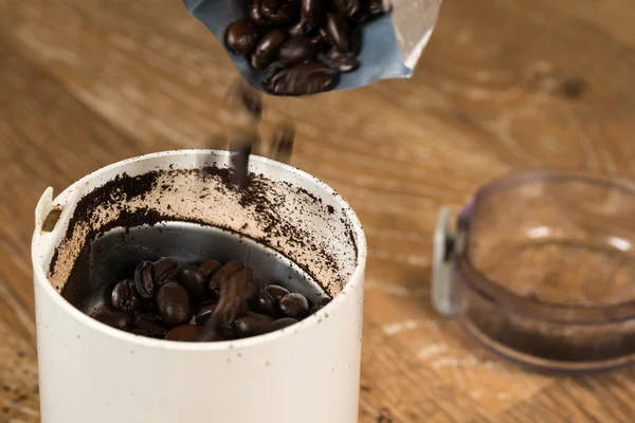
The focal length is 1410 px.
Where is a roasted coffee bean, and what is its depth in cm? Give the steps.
Pixel: (303, 79)
Edges: (264, 86), (339, 74)
Size in the image = sqrt((339 - 264)^2 + (86 - 74)^2) = 76 px
True size ≈ 1.7 cm
Depth = focal length * true size / size in the image = 1410 * 1.7 / 76 = 31.5 cm
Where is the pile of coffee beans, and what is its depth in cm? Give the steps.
Pixel: (201, 301)
Edges: (91, 314), (326, 304)
Size in the image = sqrt((326 - 91)^2 + (314 - 304)^2) = 235 px
True size ≈ 5.1 cm
Depth = focal length * true size / size in the image = 1410 * 5.1 / 235 = 30.6 cm
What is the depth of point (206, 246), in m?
0.33
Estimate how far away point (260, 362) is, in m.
0.26
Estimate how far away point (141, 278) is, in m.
0.31
